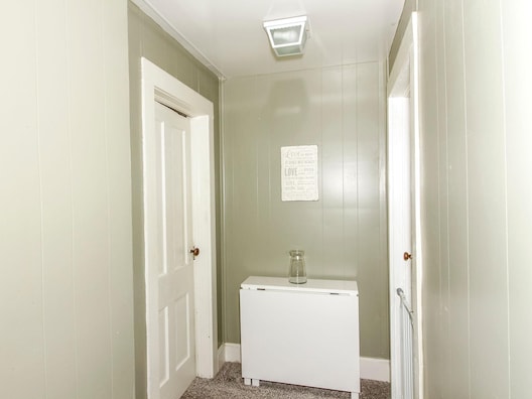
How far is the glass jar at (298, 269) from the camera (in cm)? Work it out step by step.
Edges: (297, 249), (297, 284)
Physical span ~ 25.4 cm
Span in pixels = 284 - 249 = 35 px
Focal length ~ 380 px
Distance = focal length * physical span / span in pixels = 380 * 25.4 / 35 = 275.8 cm
